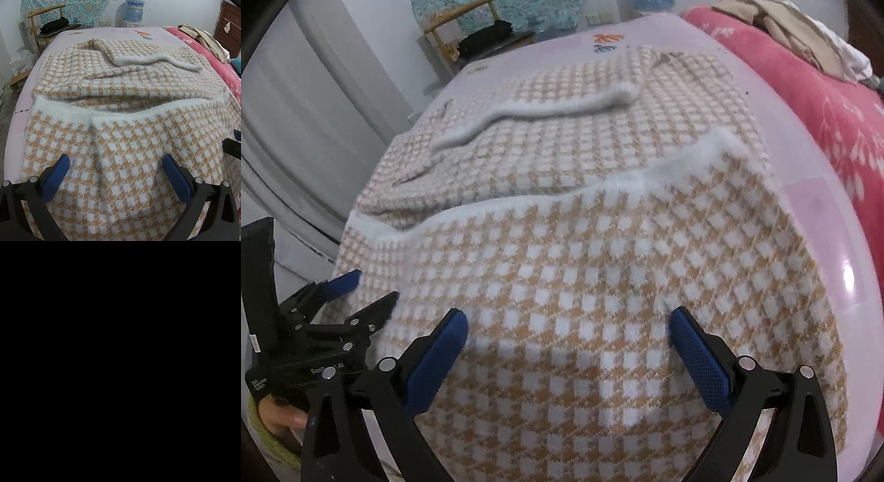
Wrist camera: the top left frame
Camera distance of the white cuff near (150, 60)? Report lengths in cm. 17.2 centimeters
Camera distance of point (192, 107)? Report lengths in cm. 12.3 centimeters
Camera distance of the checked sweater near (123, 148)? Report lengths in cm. 10.3 centimeters
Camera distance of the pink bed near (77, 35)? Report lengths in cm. 33.2 centimeters
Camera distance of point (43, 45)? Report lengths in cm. 97.6 centimeters
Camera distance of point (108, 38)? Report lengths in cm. 32.0 centimeters
